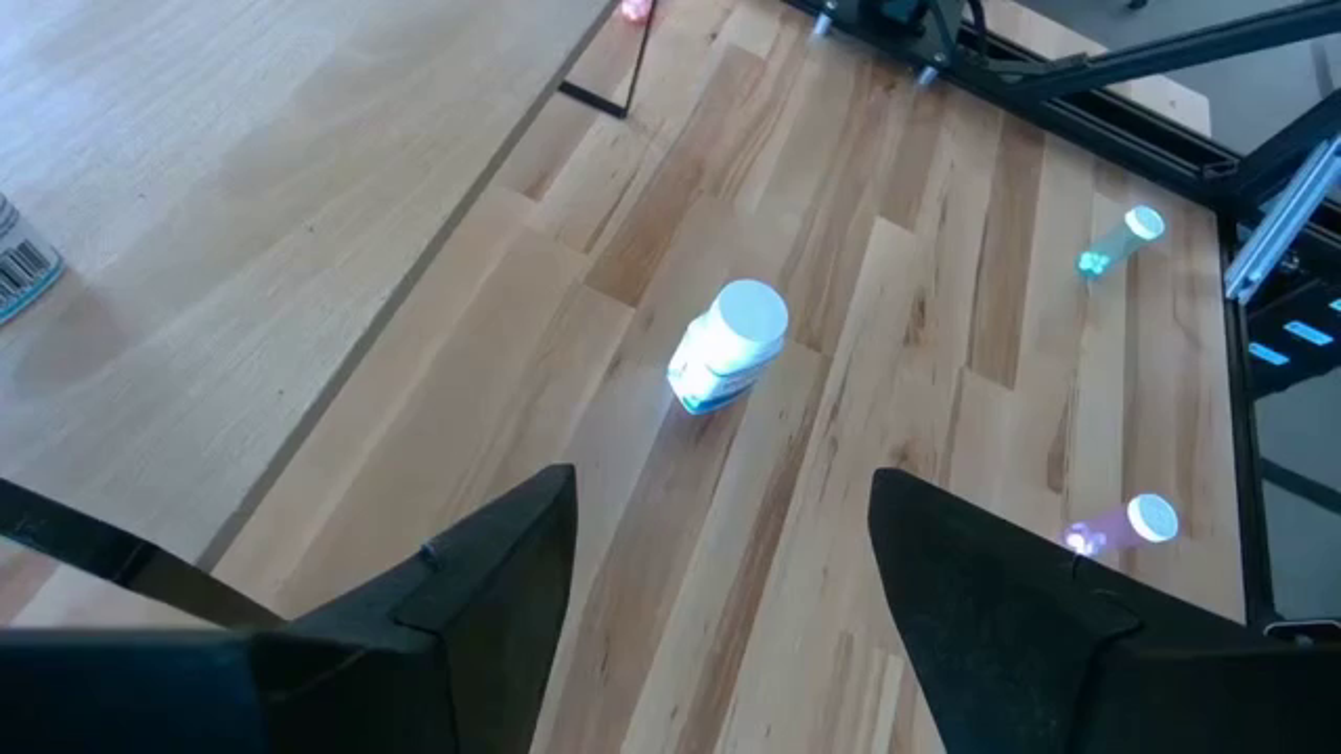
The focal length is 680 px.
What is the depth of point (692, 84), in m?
0.534
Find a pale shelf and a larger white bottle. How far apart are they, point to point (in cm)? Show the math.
Pale shelf: pixel (250, 210), depth ≈ 23.6 cm
Larger white bottle: pixel (730, 344), depth ≈ 34.6 cm
Difference in the image plane ≈ 18.1 cm
Depth difference = 34.6 − 23.6 = 11.0 cm
Distance = √(difference in the image plane² + depth difference²) = √(18.1² + 11.0²) = 21.2 cm
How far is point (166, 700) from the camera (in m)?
0.034
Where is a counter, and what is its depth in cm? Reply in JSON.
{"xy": [881, 334], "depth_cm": 47.0}
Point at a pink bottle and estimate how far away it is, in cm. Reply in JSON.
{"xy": [1124, 526], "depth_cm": 39.2}
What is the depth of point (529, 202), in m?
0.447
